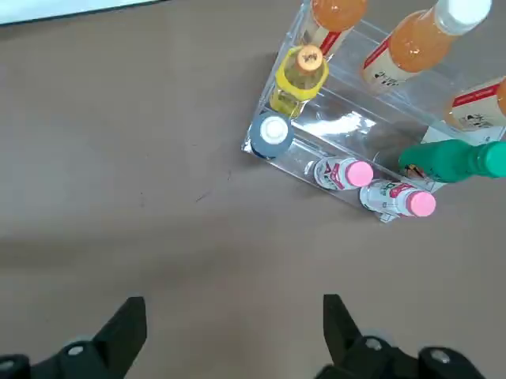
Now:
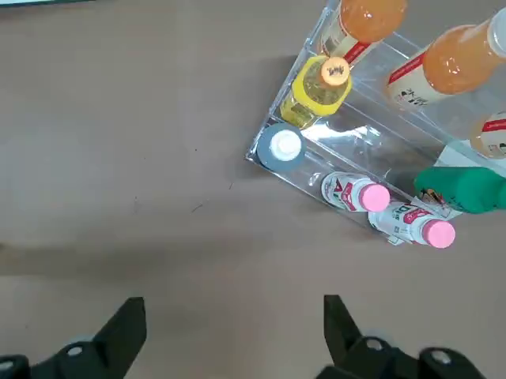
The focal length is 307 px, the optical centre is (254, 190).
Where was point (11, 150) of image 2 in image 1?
[24, 156]
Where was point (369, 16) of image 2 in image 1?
[336, 8]
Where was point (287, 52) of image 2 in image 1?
[274, 49]
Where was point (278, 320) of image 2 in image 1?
[282, 302]
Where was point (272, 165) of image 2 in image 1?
[264, 151]
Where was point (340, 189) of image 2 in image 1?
[329, 171]
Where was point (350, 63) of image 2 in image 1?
[327, 52]
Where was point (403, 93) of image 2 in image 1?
[376, 76]
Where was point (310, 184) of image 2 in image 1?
[305, 172]
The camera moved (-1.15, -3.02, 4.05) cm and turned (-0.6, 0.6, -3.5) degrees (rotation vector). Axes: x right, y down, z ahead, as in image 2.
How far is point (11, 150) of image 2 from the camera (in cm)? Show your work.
Match in image 1: (24, 156)
Lens distortion: small
With the camera's turn undone = (24, 156) rotated by (0.6, -0.6, 3.5) degrees = (21, 138)
Parallax in y = 138 − 150 = -12 px
Pixels from centre = 138 − 190 = -52 px
Depth = (focal length × move down − pixels from centre × move ahead) / parallax = (307 × (-3.02) − (-52) × 4.05) / (-12) = (-927.14 − (-210.6)) / (-12) = -716.54 / (-12) = 59.7 cm
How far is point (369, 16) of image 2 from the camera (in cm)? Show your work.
Match in image 1: (336, 8)
Lens distortion: small
With the camera's turn undone = (336, 8) rotated by (0.6, -0.6, 3.5) degrees = (344, 9)
Parallax in x = 344 − 369 = -25 px
Pixels from centre = 344 − 254 = 90 px
Depth = (focal length × move right − pixels from centre × move ahead) / parallax = (307 × (-1.15) − 90 × 4.05) / (-25) = (-353.05 − 364.5) / (-25) = -717.55 / (-25) = 28.7 cm
